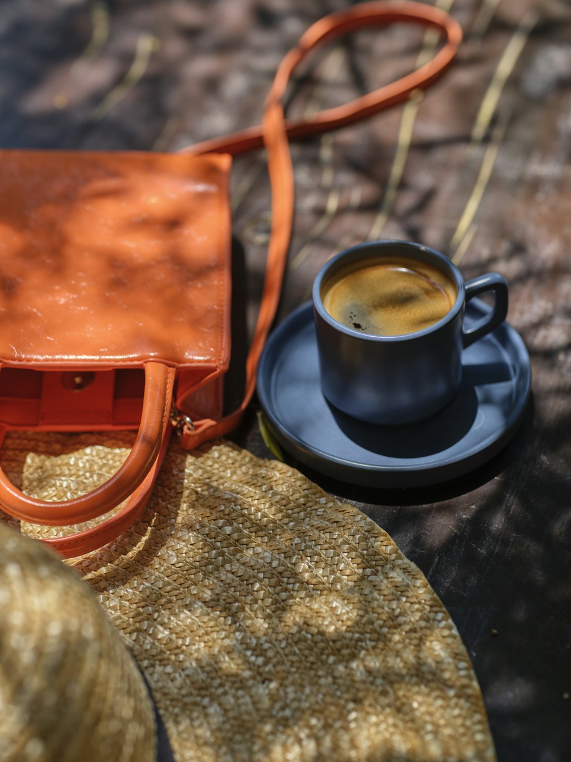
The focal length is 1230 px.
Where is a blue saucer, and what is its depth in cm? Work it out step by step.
Pixel: (406, 443)
Edge pixels: (264, 411), (522, 413)
Size in the image = √((522 - 264)² + (413 - 411)²) = 258 px
Actual size ≈ 13.7 cm
Depth = focal length × actual size / size in the image = 1230 × 13.7 / 258 = 65.3 cm
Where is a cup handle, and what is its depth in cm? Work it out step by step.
Pixel: (498, 306)
Edge pixels: (468, 346), (495, 272)
Size in the image = √((495 - 468)² + (346 - 272)²) = 79 px
Actual size ≈ 4.1 cm
Depth = focal length × actual size / size in the image = 1230 × 4.1 / 79 = 63.8 cm
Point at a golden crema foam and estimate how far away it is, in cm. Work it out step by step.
Pixel: (388, 295)
Edge pixels: (321, 296), (457, 295)
Size in the image = √((457 - 321)² + (296 - 295)²) = 136 px
Actual size ≈ 7.1 cm
Depth = focal length × actual size / size in the image = 1230 × 7.1 / 136 = 64.2 cm
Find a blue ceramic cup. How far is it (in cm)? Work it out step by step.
Pixel: (404, 355)
Edge pixels: (331, 402), (495, 272)
Size in the image = √((495 - 331)² + (402 - 272)²) = 209 px
Actual size ≈ 10.7 cm
Depth = focal length × actual size / size in the image = 1230 × 10.7 / 209 = 63.0 cm
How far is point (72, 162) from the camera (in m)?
0.736
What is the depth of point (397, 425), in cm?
64.8
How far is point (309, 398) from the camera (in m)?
0.671
